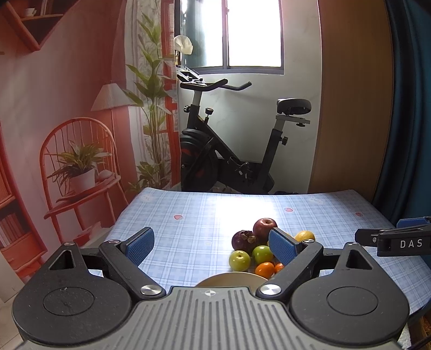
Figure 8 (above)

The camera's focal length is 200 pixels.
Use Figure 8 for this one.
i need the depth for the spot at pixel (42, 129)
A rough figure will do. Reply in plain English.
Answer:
Estimated at 56 centimeters.
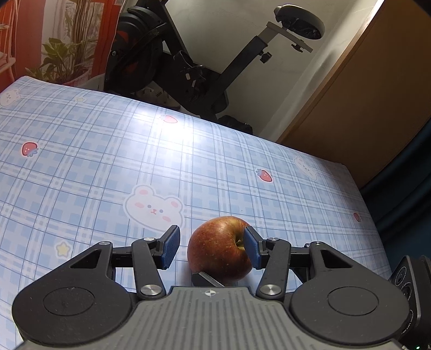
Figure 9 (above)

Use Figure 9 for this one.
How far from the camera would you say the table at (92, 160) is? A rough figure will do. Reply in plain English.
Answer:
It's 21 centimeters away.
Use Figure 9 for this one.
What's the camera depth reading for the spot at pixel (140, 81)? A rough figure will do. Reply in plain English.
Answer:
It's about 92 centimeters away.
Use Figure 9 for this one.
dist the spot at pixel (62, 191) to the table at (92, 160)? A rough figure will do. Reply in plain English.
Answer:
Close to 6 centimeters.
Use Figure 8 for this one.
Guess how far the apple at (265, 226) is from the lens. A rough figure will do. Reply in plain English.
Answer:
Approximately 47 centimeters.
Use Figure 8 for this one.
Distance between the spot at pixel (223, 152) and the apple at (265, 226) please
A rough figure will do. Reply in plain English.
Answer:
92 centimeters
